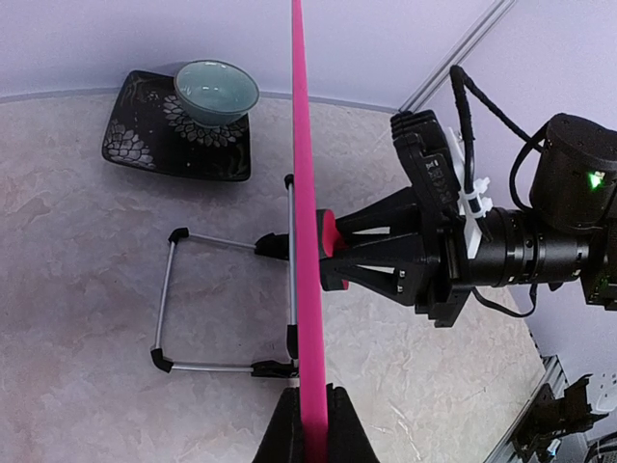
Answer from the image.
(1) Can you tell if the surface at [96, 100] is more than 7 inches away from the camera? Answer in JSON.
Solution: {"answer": true}
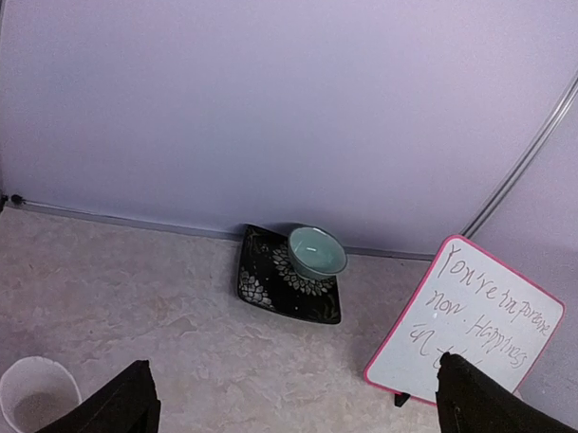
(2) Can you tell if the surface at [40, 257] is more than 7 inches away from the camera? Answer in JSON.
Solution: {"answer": true}
